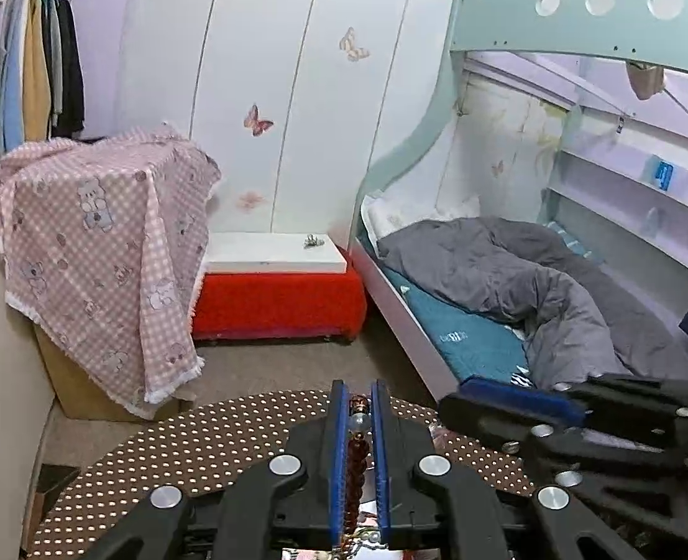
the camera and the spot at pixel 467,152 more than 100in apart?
No.

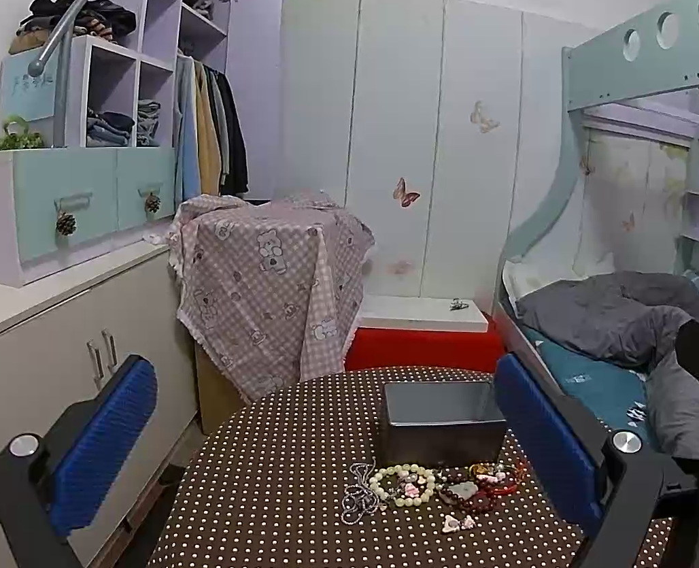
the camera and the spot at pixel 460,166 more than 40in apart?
Yes.

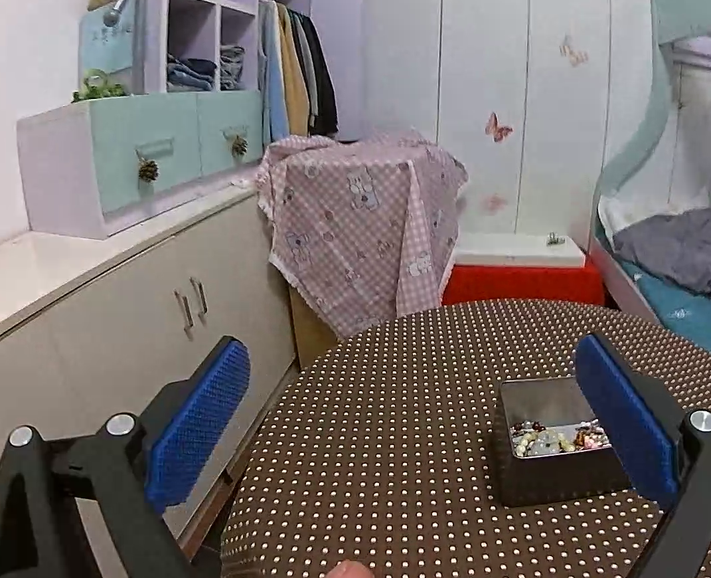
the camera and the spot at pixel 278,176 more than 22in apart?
Yes.

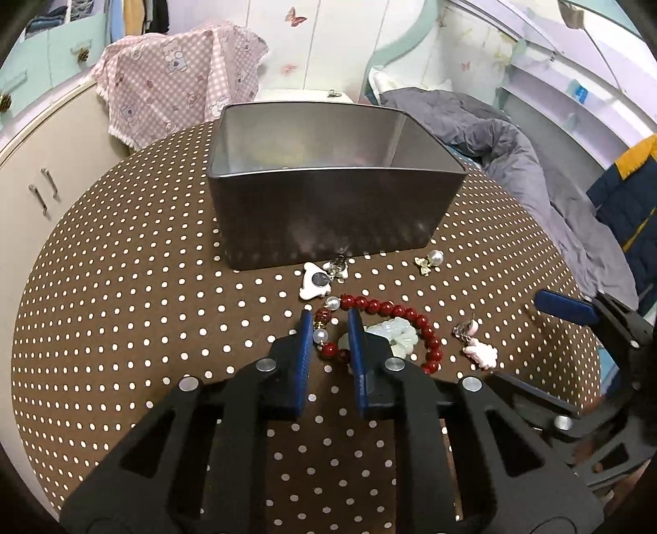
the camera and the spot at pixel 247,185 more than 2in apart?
Yes.

